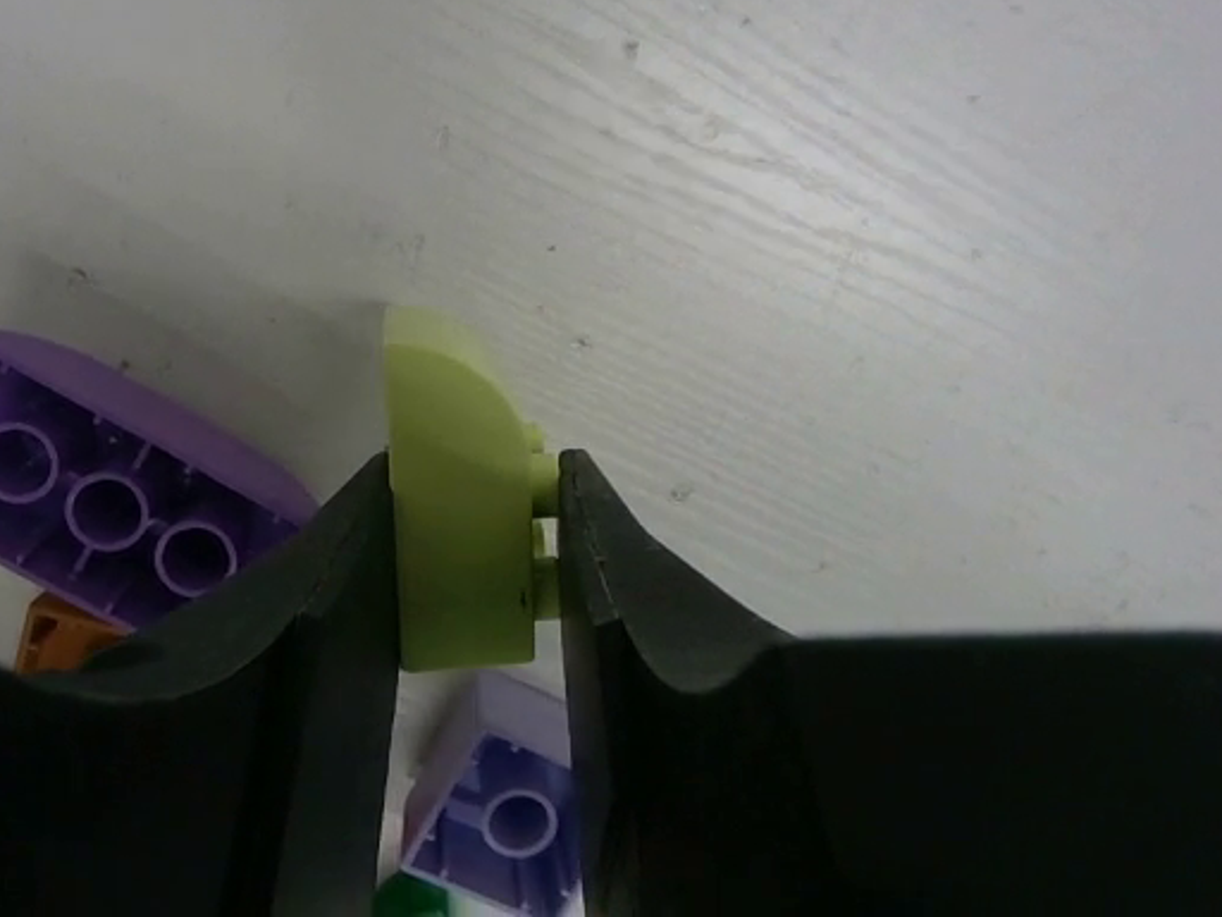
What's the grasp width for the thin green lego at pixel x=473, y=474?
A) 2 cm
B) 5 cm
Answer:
A
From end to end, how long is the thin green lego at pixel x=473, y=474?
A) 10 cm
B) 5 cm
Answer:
B
